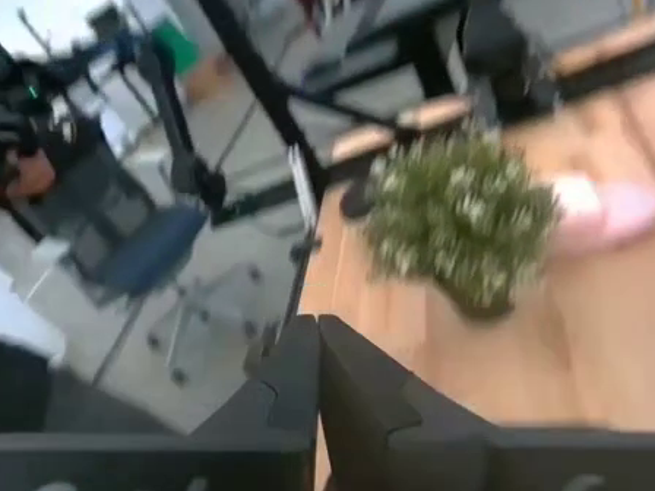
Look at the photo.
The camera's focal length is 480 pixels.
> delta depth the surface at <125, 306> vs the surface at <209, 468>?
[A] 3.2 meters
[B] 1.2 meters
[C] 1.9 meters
C
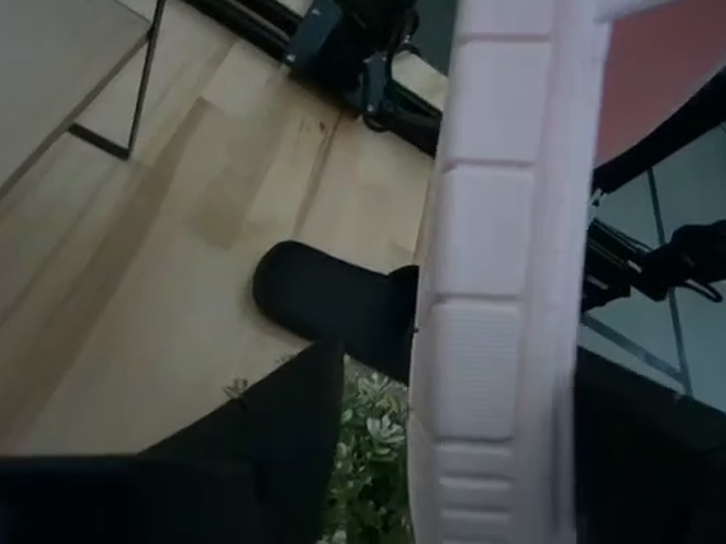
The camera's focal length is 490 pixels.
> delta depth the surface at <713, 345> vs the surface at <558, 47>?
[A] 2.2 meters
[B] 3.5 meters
A
